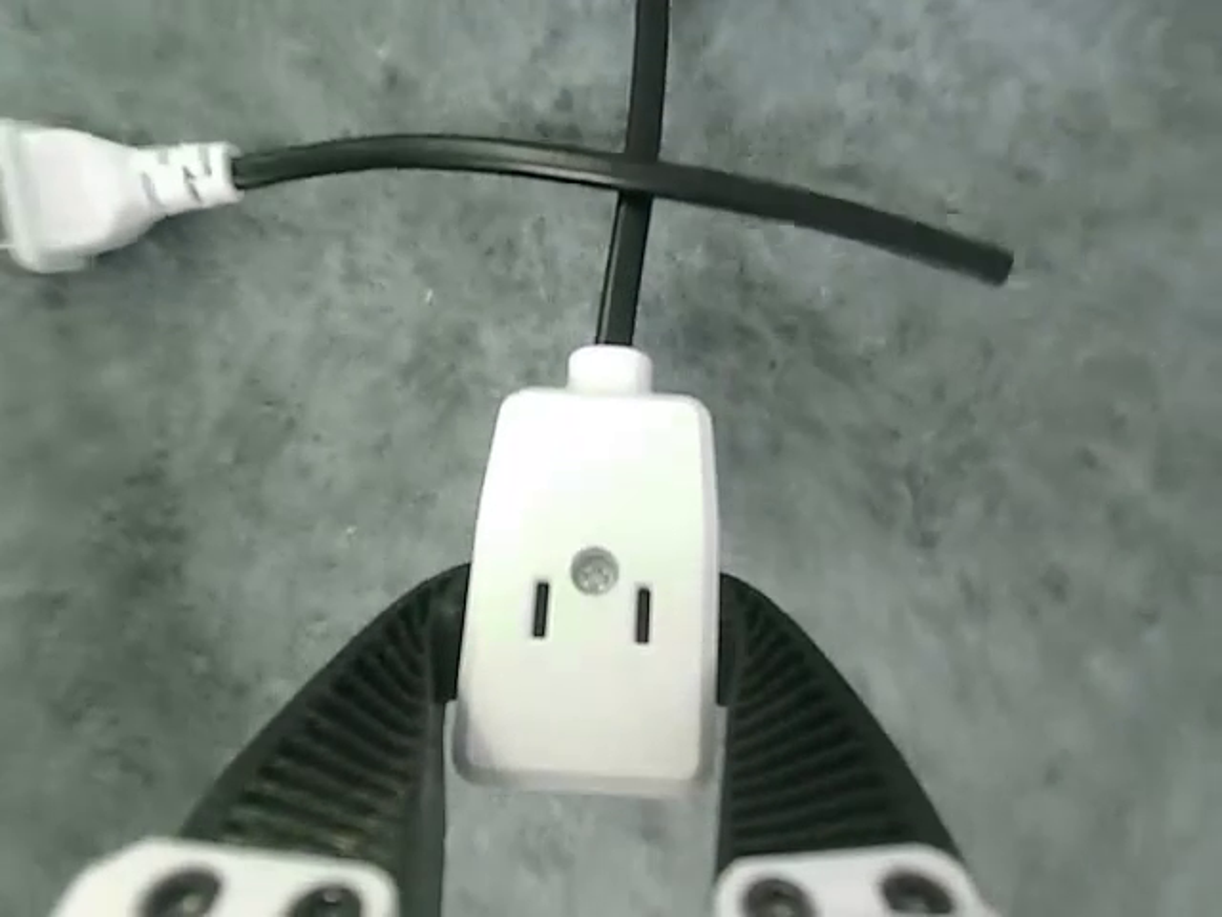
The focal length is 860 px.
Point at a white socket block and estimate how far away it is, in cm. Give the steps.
Pixel: (587, 673)
Endpoints: (582, 792), (605, 348)
Span in the image = √((605 - 582)² + (792 - 348)²) = 445 px
True span ≈ 5.7 cm
Depth = focal length · true span / span in the image = 860 · 5.7 / 445 = 11.0 cm
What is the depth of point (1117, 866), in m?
0.18
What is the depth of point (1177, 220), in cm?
15.3
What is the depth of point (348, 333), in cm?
15.7
